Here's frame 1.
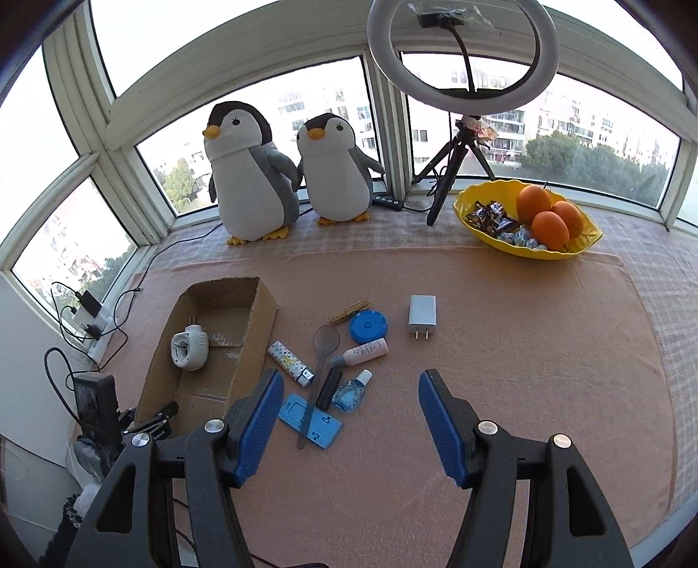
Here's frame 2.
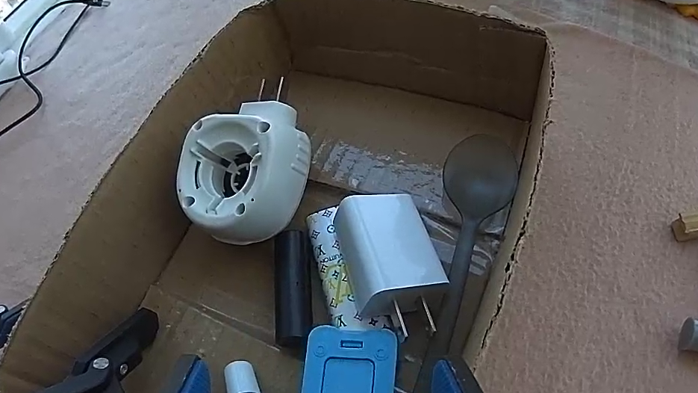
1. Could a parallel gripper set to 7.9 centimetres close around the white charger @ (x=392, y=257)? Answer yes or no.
yes
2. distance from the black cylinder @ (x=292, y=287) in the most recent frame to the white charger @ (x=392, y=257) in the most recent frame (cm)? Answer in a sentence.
As the crow flies, the black cylinder @ (x=292, y=287) in the most recent frame to the white charger @ (x=392, y=257) in the most recent frame is 4.7 centimetres.
